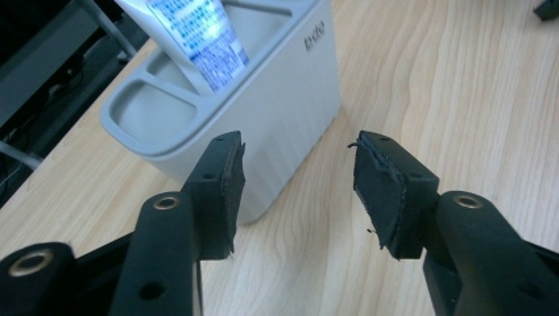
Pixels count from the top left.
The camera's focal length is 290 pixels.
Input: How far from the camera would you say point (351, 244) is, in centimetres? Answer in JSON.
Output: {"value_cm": 19}
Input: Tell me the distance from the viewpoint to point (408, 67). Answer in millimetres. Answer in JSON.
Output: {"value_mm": 257}
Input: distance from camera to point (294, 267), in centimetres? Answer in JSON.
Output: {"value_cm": 20}
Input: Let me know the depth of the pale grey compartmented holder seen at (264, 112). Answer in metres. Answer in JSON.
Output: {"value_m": 0.16}
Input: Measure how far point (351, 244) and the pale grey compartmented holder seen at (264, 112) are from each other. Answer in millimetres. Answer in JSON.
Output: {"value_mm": 107}
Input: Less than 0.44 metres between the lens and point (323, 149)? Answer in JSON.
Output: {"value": true}
